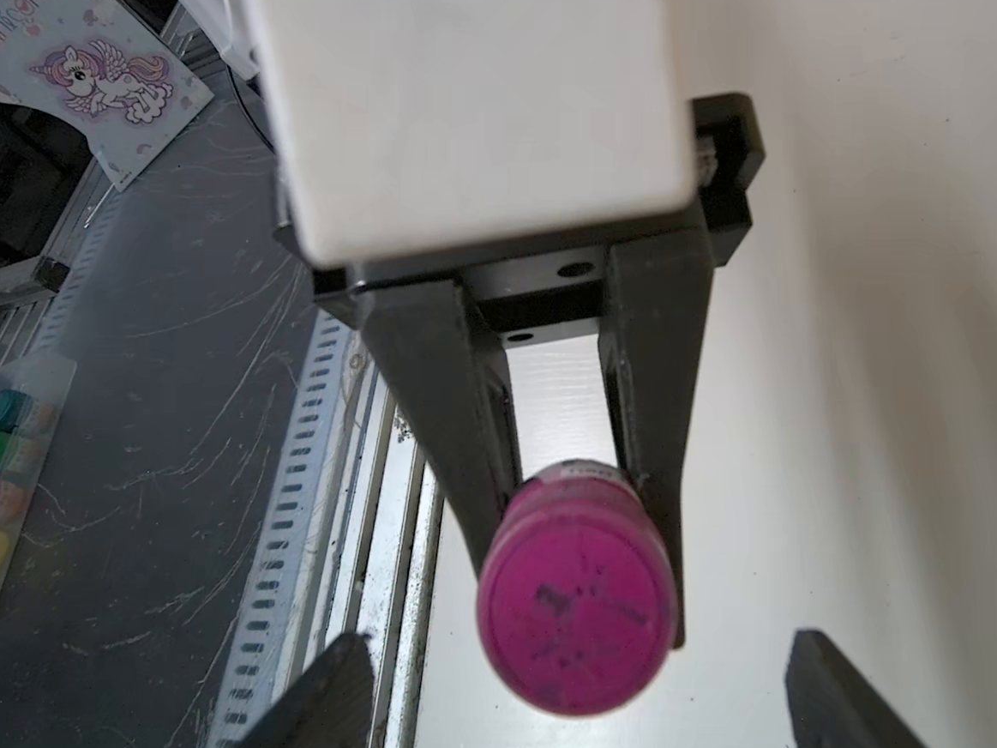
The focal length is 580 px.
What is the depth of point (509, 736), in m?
0.266
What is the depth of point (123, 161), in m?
0.630
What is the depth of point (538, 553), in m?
0.096
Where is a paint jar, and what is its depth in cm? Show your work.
Position in the image: (575, 590)
Edges: (477, 617), (668, 561)
Size in the image = sqrt((668 - 477)**2 + (617 - 561)**2) = 199 px
Actual size ~ 3.4 cm
Depth = focal length * actual size / size in the image = 580 * 3.4 / 199 = 9.9 cm
